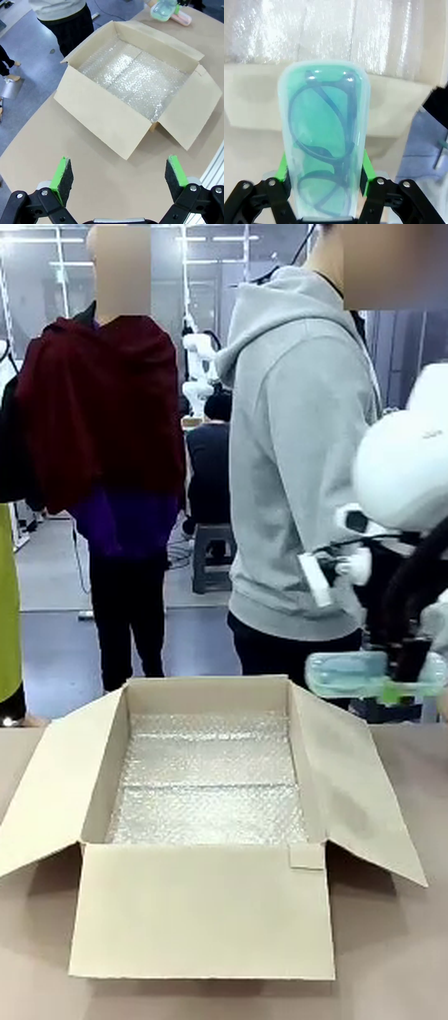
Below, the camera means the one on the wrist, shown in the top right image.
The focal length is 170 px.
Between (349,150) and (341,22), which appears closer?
(349,150)

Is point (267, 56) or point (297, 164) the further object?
point (267, 56)

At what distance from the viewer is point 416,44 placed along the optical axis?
28.9 cm

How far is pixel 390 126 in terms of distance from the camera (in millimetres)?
308

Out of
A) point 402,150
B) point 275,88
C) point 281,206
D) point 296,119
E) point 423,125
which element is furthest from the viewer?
point 423,125

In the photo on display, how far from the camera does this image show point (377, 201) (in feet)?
0.269

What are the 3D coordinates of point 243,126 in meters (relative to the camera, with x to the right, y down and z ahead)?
(-0.172, 0.026, 0.281)

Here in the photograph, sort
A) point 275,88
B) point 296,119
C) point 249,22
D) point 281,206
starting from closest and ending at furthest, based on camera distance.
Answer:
point 281,206 < point 296,119 < point 275,88 < point 249,22

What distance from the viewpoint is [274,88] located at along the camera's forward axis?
224 mm

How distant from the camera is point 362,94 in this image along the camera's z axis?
10.7 centimetres

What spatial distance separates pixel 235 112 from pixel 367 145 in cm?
28.1

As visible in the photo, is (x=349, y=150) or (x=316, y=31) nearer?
(x=349, y=150)

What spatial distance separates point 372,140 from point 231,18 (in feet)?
1.292

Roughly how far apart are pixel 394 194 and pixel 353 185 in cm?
4.1

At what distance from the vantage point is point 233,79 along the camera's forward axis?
20.4 centimetres

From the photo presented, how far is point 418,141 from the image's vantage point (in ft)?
4.891

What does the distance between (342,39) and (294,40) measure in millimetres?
87

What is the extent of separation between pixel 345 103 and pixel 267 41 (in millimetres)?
243

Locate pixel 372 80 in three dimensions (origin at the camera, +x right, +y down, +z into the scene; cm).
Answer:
(5.0, -4.4, 22.9)

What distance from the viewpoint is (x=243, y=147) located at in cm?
33.0

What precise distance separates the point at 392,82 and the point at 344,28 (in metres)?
0.140

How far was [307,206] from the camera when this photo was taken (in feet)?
0.416

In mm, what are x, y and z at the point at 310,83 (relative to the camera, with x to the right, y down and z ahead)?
(-16, -18, 102)
